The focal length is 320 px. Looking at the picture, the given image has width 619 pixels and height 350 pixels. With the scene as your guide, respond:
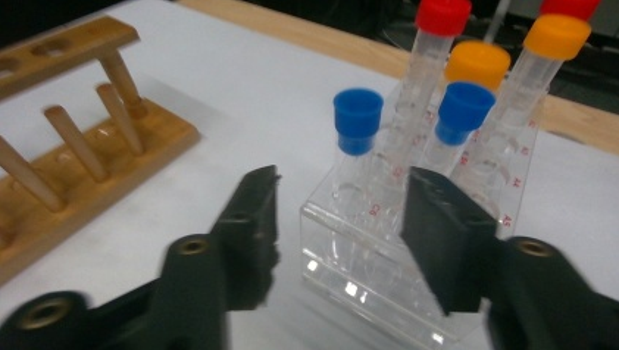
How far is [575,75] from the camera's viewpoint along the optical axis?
1470 mm

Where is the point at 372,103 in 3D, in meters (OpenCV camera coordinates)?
(0.021, -0.023, 0.104)

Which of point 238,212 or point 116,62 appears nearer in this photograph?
point 238,212

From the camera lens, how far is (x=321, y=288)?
0.18m

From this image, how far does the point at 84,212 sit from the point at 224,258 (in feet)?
0.59

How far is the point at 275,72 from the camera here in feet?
1.08

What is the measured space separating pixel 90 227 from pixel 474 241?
8.97 inches

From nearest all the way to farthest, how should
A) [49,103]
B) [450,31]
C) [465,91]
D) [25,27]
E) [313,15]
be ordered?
[465,91]
[450,31]
[49,103]
[25,27]
[313,15]

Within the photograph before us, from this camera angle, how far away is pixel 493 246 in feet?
0.23

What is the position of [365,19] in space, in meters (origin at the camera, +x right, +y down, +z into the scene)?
(0.264, -0.733, 1.503)

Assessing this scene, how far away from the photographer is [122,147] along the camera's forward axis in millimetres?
234

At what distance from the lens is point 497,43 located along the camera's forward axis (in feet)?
5.28

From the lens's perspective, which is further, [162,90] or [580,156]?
[162,90]

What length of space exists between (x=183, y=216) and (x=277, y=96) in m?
0.15

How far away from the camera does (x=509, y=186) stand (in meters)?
0.14

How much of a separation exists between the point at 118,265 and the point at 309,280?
115mm

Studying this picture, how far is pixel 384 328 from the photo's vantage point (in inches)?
6.56

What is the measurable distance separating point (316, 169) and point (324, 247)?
98mm

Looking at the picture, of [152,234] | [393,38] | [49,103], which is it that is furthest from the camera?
[393,38]

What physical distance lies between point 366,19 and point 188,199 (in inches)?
60.16

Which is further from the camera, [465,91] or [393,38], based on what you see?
[393,38]

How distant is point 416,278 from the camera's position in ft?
0.44

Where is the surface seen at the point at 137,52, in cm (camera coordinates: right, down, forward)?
(-19.3, -13.8, 35.7)
